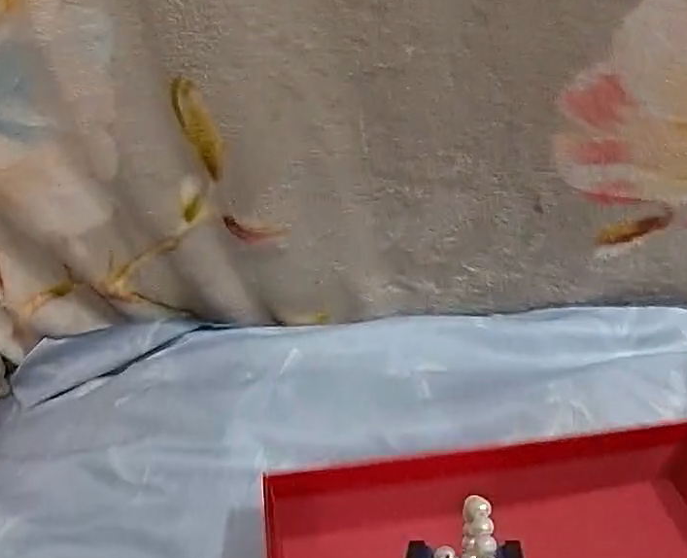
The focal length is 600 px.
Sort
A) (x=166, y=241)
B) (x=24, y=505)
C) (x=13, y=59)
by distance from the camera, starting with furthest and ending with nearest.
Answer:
(x=166, y=241), (x=13, y=59), (x=24, y=505)

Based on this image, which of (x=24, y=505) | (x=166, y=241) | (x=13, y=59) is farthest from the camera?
(x=166, y=241)

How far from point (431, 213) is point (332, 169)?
72 mm

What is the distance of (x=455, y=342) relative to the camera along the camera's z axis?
0.401 m

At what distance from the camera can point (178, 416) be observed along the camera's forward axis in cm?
34.5

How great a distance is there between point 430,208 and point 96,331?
0.872 feet

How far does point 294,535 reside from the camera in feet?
0.930

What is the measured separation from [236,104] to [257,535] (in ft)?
0.795

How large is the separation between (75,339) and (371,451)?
0.853 ft

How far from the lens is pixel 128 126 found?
0.356 metres

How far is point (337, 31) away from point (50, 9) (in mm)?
177

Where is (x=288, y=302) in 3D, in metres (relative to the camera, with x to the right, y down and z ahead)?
(-0.040, 0.016, 0.434)

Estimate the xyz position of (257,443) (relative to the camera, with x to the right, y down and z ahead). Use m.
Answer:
(-0.051, 0.092, 0.332)

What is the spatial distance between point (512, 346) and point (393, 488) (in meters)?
0.158

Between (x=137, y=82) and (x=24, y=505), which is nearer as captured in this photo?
(x=24, y=505)

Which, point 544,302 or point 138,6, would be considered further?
point 544,302

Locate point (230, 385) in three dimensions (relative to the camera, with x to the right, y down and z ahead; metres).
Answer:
(-0.072, 0.065, 0.371)

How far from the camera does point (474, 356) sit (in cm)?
39.2

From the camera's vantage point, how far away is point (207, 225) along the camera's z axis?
399mm

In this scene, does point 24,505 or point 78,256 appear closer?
point 24,505

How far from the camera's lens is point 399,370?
0.388 meters

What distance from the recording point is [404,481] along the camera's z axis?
0.920 feet

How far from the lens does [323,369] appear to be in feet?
1.276
